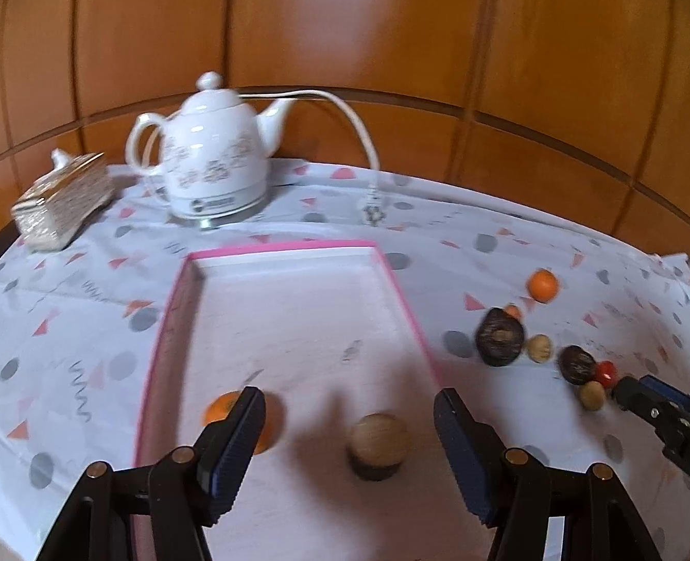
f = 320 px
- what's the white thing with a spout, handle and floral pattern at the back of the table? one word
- Kettle
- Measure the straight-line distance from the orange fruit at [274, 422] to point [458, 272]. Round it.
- Somewhere around 0.25m.
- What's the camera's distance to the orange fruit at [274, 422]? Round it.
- Maybe 0.19m.
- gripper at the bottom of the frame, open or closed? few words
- Open, fingers apart
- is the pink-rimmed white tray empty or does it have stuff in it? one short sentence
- It has a couple of round items in it.
